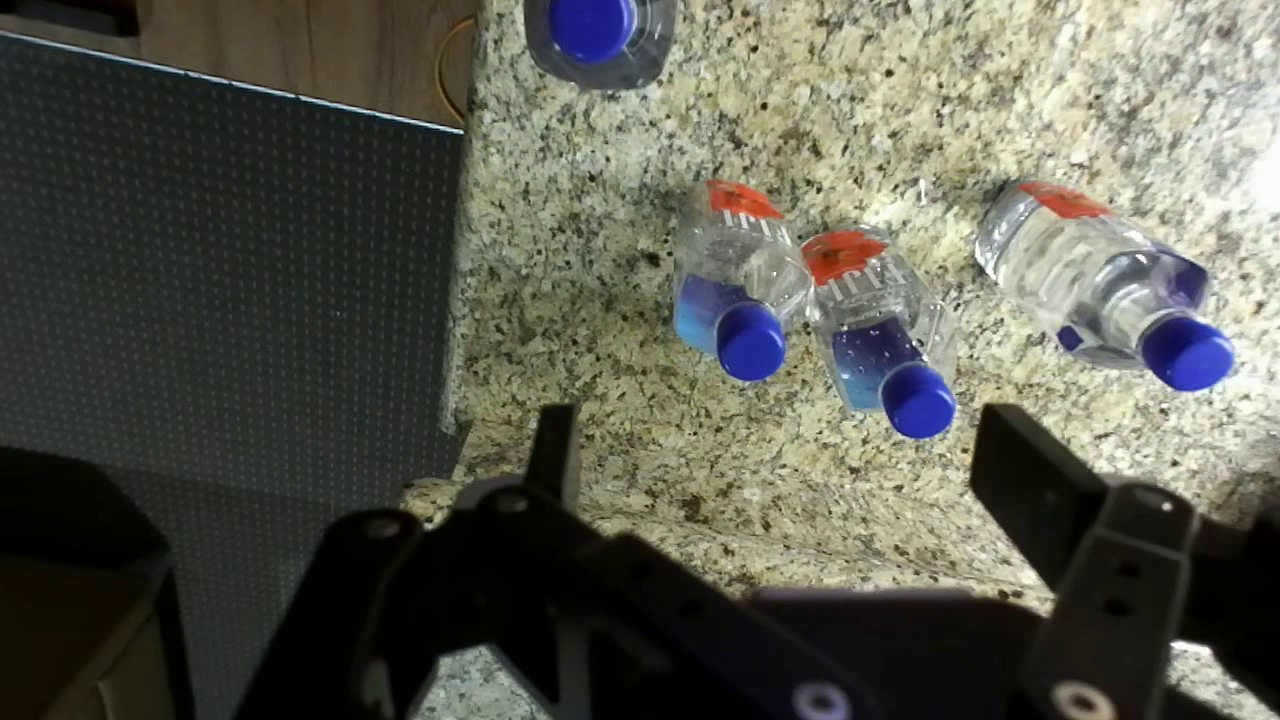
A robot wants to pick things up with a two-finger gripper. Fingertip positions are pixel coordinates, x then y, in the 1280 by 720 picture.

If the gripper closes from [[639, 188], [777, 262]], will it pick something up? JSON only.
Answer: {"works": false, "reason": "misses"}

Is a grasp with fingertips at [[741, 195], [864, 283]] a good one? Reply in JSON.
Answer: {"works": false, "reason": "misses"}

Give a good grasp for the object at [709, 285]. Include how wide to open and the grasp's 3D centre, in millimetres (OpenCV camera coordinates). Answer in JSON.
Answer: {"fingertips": [[666, 297], [822, 318]], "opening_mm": 75, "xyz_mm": [47, -26, 347]}

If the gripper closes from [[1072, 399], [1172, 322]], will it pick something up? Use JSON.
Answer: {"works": false, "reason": "finger_hits_object"}

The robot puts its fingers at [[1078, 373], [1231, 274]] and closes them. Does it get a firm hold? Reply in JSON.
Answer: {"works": true}

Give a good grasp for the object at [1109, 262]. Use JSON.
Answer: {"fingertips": [[1085, 374], [1211, 267]]}

